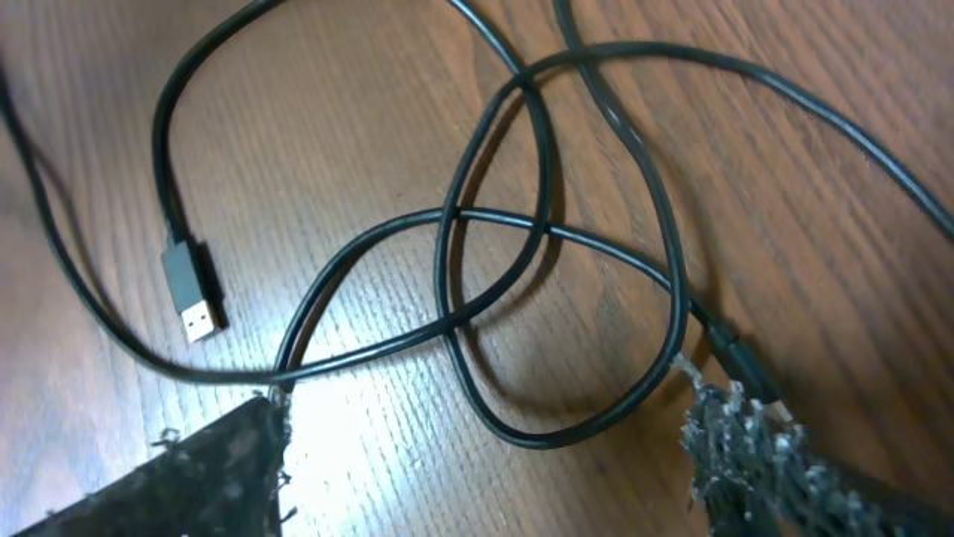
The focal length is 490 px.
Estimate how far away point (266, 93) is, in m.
0.206
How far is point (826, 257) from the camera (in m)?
0.150
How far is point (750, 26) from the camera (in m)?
0.168
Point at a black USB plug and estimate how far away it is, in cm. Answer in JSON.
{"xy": [187, 270], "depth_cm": 19.4}
